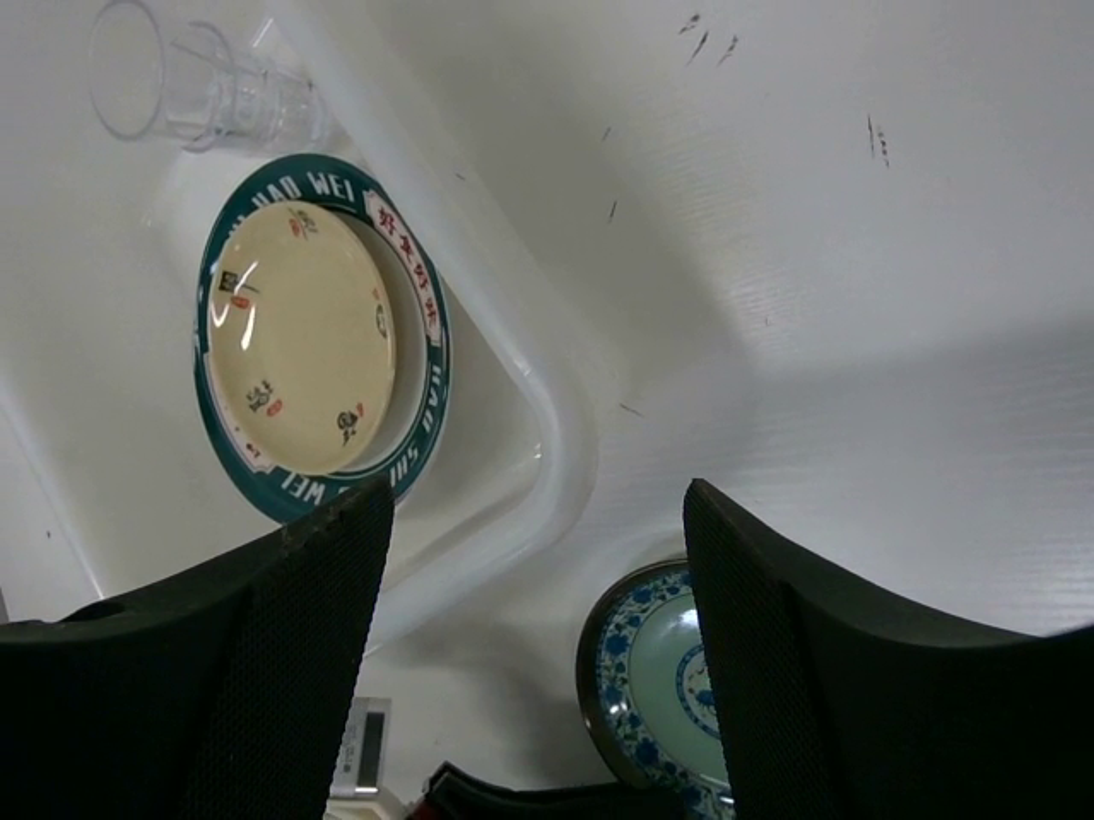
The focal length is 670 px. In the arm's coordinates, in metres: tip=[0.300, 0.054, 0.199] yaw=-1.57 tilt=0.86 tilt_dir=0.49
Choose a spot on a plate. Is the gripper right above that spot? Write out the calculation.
Plate: at (643, 682)
Where the gripper would land: (743, 400)
Gap right in the picture ≈ -0.045 m
Gap up in the picture ≈ -0.152 m
Picture right, in the arm's axes = (cos(yaw), sin(yaw)) = (cos(-1.57), sin(-1.57)) = (0.001, -1.000)
Picture up, in the arm's axes = (-sin(yaw), cos(yaw)) = (1.000, 0.001)
Move = gap right × picture right + gap up × picture up = -0.045 × (0.001, -1.000) + (-0.152) × (1.000, 0.001) = (-0.152, 0.045) m
Target = tip + move = (0.300, 0.054) + (-0.152, 0.045) = (0.148, 0.099) m
Distance to move = √((-0.152)² + 0.045²) = 0.159 m
Lined up (within 0.02 m)? 0.159 ≥ 0.02, so no
